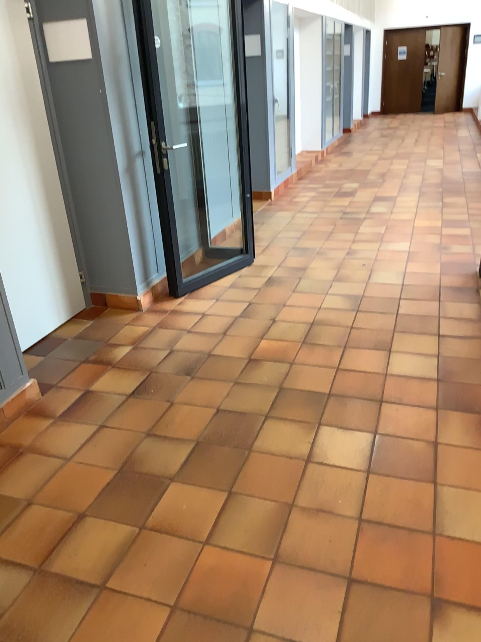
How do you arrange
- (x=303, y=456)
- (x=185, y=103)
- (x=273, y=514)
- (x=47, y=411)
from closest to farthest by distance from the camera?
(x=273, y=514), (x=303, y=456), (x=47, y=411), (x=185, y=103)

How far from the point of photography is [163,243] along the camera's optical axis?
147 inches

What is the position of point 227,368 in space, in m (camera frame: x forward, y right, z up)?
(2.97, -0.06, -0.30)

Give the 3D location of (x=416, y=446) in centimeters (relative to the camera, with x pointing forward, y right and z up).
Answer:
(226, 75, -56)

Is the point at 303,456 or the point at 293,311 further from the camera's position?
the point at 293,311

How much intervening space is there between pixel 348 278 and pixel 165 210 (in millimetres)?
1477

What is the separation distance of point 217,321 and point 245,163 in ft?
5.01

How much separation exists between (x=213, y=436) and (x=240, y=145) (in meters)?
2.68

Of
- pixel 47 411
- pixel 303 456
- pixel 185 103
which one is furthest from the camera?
pixel 185 103

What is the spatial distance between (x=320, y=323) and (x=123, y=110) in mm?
1854

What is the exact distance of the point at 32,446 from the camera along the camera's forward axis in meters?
2.41

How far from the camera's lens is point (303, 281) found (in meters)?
4.10

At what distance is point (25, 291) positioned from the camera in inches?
126

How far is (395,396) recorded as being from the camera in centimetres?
263

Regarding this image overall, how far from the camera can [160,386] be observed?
2.84 metres

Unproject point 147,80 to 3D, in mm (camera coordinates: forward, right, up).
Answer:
(3537, -609, 1551)

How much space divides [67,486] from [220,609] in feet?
2.81

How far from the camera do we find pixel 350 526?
1884 millimetres

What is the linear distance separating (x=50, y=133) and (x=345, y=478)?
8.84ft

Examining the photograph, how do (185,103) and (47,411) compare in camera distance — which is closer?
(47,411)

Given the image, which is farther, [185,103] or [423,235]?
[423,235]

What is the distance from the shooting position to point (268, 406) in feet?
8.55

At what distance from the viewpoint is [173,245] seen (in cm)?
382
